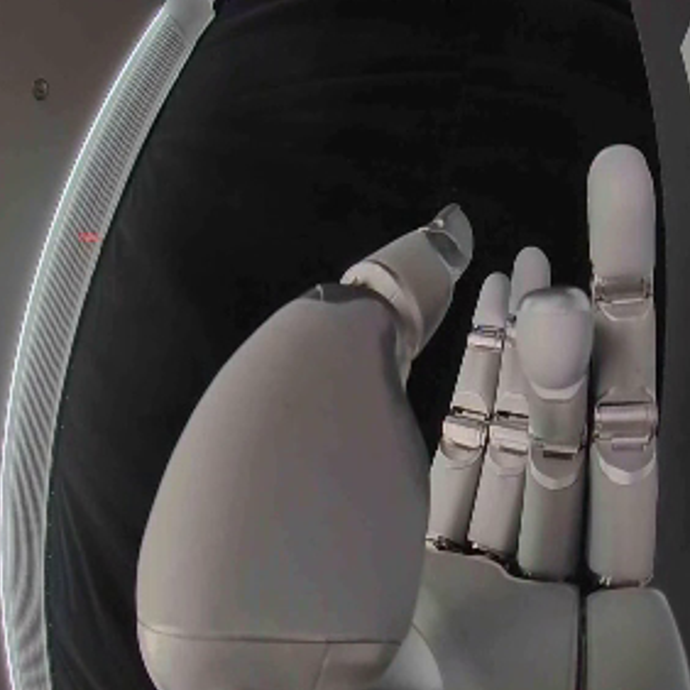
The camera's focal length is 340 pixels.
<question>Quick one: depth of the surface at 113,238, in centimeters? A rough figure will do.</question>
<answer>About 111 cm</answer>
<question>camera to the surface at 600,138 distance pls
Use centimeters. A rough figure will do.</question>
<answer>About 46 cm</answer>
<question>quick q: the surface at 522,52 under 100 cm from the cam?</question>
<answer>Yes</answer>
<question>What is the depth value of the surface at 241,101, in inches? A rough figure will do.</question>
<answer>About 36 in</answer>
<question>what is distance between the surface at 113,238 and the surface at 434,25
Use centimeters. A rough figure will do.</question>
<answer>About 122 cm</answer>
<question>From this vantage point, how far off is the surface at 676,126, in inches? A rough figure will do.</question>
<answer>About 8 in</answer>
